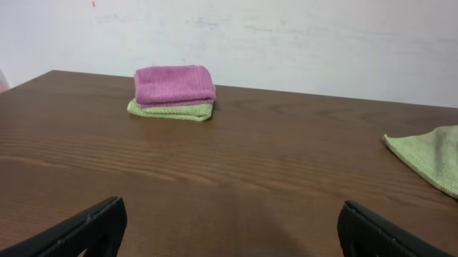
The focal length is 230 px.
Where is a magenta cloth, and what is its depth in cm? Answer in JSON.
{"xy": [170, 86], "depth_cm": 46.7}
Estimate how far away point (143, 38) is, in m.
0.613
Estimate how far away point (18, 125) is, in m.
0.417
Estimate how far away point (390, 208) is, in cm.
30.8
